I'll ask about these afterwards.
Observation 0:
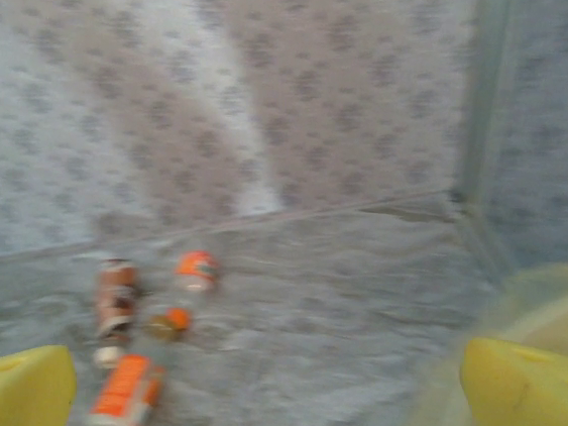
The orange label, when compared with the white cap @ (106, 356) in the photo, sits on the right.
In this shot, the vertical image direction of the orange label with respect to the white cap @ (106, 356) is up.
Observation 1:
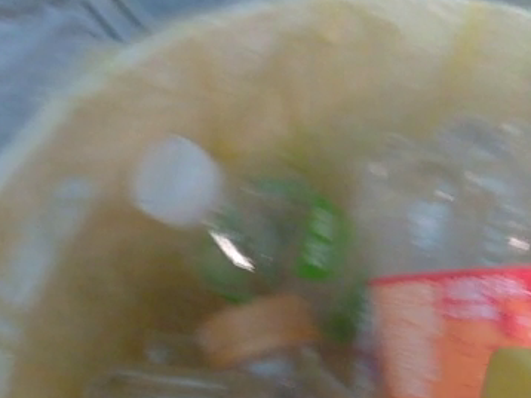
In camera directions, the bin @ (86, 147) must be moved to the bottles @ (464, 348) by 4.2 inches right, 2.0 inches down and 2.3 inches back.
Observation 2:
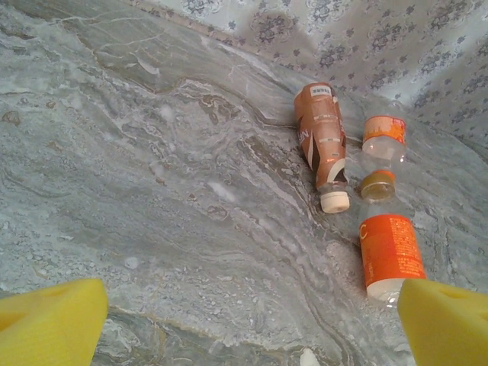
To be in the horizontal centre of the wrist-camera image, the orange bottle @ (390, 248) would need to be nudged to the left.
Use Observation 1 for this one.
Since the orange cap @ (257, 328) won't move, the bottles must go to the left in the image to meet it.
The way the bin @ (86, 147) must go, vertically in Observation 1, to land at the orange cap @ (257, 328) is down.
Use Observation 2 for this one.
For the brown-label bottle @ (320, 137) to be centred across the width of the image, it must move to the left.
